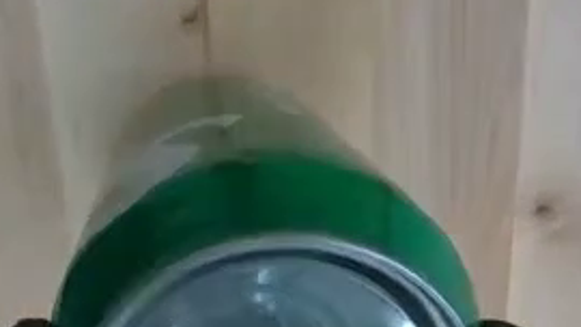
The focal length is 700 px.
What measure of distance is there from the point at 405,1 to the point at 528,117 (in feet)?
0.164

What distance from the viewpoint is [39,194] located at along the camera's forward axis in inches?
7.62

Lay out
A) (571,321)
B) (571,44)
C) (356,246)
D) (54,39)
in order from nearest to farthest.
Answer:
(356,246)
(54,39)
(571,44)
(571,321)

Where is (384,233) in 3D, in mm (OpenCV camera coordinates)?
(12, 9, 89)

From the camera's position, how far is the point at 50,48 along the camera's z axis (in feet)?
0.607

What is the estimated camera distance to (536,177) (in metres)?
0.215

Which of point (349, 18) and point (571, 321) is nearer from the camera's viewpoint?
point (349, 18)

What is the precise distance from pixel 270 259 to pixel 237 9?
118 mm

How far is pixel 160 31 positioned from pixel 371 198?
11.3cm

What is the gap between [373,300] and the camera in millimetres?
88

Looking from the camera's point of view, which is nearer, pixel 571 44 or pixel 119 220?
pixel 119 220

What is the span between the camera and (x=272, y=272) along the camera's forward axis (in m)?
0.086

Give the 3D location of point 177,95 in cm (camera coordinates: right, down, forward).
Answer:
(-3.1, -1.8, 19.1)

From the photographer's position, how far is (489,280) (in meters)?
0.221

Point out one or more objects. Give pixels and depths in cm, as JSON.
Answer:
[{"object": "green can", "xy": [267, 265], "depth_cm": 8.5}]

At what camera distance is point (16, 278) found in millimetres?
198

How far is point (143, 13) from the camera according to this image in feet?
0.613
